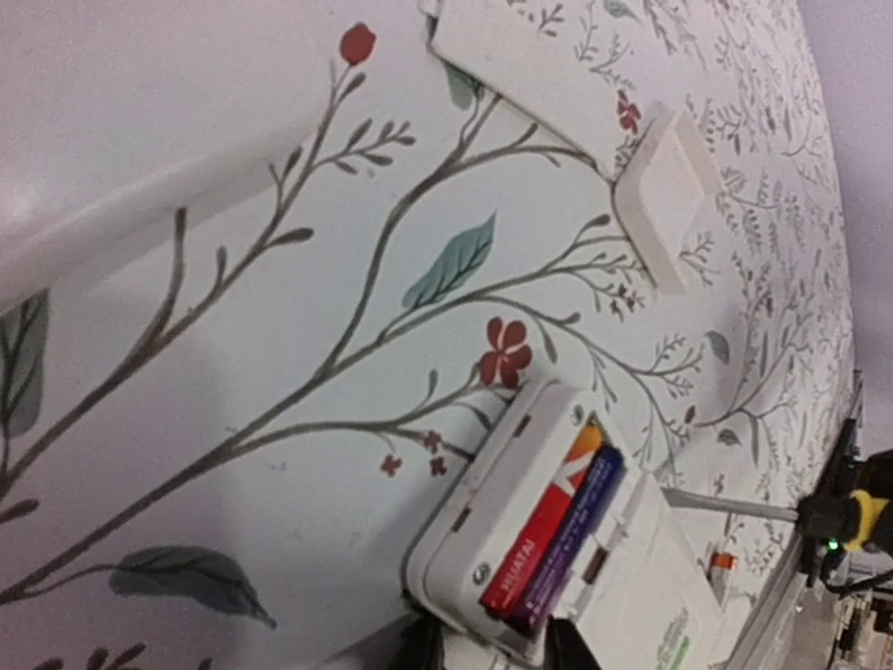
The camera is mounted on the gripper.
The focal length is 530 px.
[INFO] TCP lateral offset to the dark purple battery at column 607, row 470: 0.02 m right
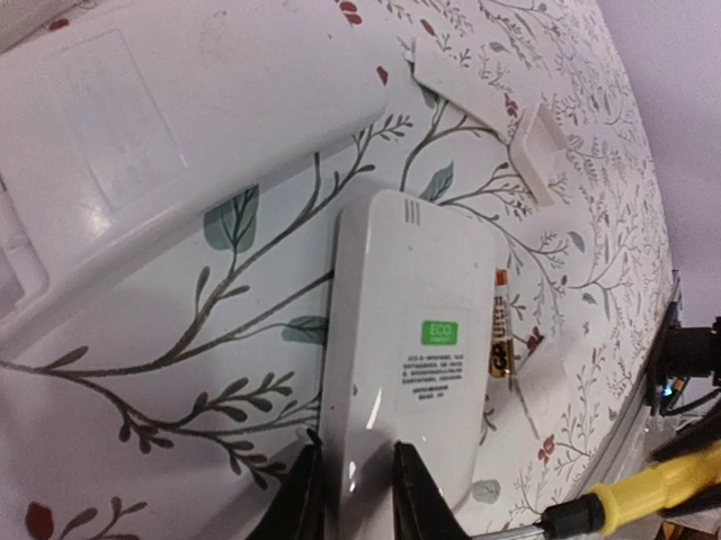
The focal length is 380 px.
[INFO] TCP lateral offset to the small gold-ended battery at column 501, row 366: 0.06 m right
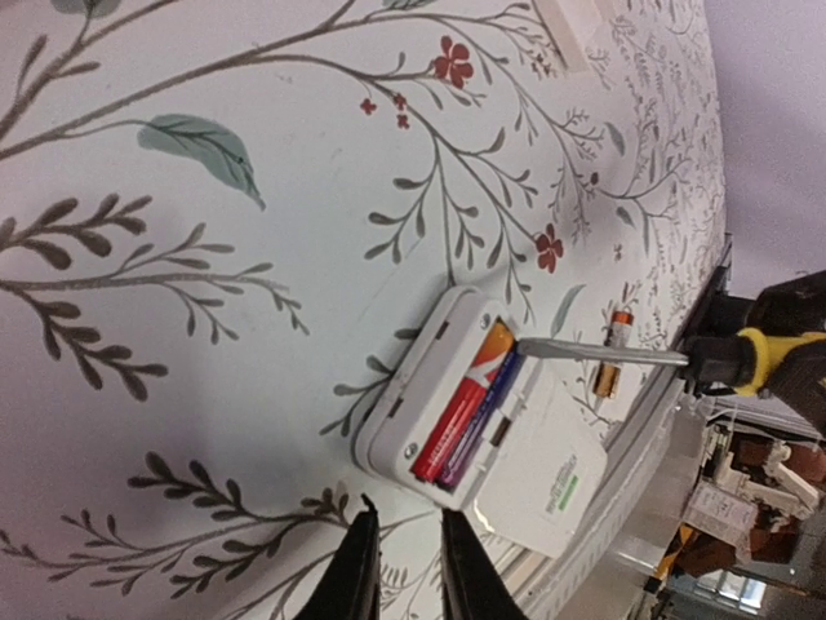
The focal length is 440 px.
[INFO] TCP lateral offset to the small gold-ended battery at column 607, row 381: 0.09 m right
